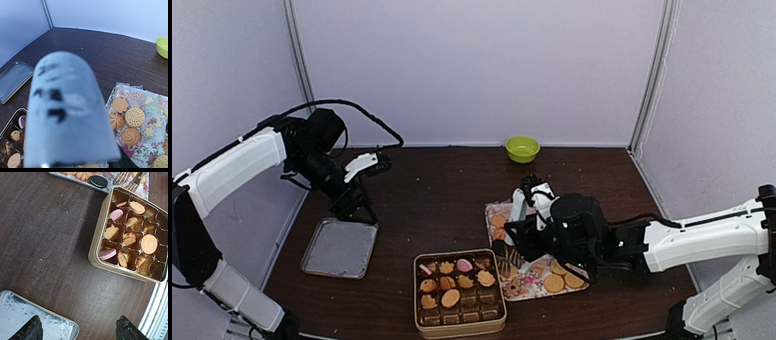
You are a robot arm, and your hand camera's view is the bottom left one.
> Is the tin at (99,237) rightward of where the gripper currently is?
yes
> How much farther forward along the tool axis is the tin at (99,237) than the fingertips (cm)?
16.2
